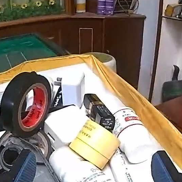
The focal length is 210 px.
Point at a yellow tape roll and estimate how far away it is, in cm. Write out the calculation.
Pixel: (93, 144)
Opposite edges: (77, 132), (112, 156)
Apparent span = sqrt((112 - 77)^2 + (156 - 132)^2) = 42 px
Real span: about 4.0 cm
Depth = focal length * real span / apparent span = 210 * 4.0 / 42 = 20.0 cm
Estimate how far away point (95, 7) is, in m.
1.559
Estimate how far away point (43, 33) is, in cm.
145.1
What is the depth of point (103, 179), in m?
0.159
